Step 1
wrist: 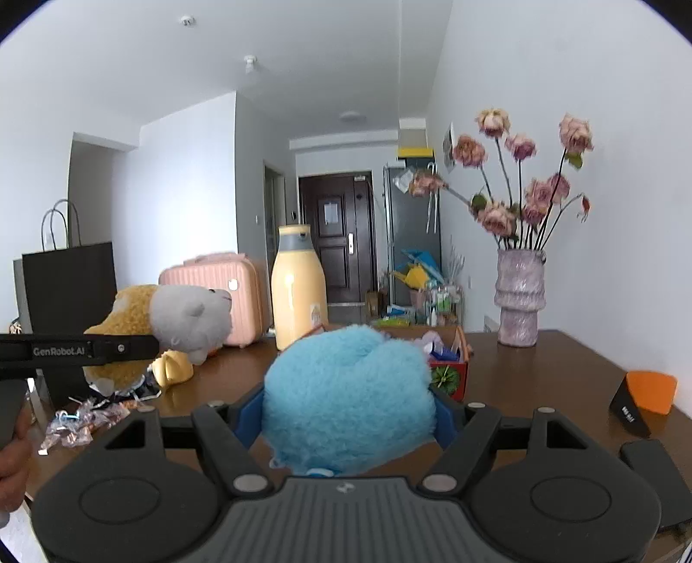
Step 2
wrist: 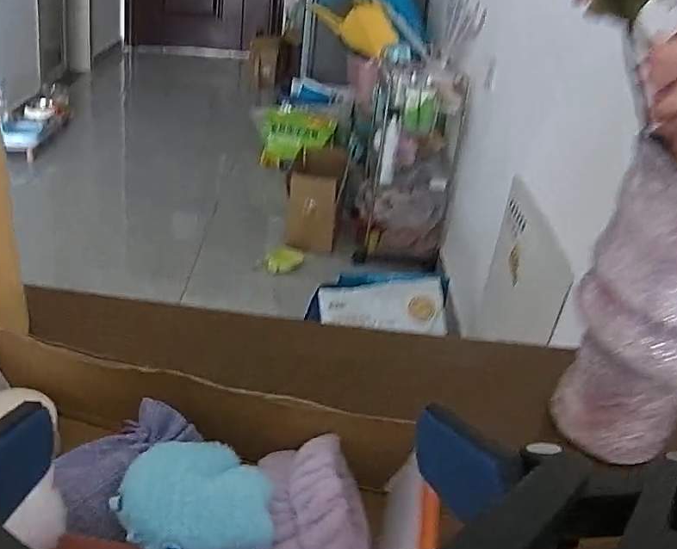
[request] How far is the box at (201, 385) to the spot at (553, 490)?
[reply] approx 34 cm
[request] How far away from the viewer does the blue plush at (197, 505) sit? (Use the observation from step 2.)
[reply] The camera is 32 cm from the blue plush at (197, 505).
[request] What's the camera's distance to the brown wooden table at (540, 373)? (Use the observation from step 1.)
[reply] Its depth is about 56 cm.
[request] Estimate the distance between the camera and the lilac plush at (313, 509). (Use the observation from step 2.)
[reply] Looks like 34 cm.
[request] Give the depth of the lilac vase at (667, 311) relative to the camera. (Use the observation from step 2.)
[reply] The camera is 40 cm from the lilac vase at (667, 311).
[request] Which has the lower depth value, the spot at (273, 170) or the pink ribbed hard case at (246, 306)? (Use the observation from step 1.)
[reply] The pink ribbed hard case at (246, 306), by the look of it.
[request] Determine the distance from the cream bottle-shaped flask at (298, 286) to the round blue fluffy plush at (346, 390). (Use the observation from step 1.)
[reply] Roughly 67 cm.
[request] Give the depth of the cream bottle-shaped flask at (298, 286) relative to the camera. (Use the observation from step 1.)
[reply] Maybe 77 cm.
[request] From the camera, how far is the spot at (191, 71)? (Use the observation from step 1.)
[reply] It's about 205 cm away.
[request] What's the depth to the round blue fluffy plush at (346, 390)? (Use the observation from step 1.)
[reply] Its depth is about 12 cm.
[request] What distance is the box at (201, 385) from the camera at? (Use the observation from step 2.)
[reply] Close to 40 cm.
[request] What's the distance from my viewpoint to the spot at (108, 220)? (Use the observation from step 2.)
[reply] The spot at (108, 220) sits about 230 cm away.
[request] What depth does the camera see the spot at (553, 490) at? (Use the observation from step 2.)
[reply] The spot at (553, 490) sits about 9 cm away.
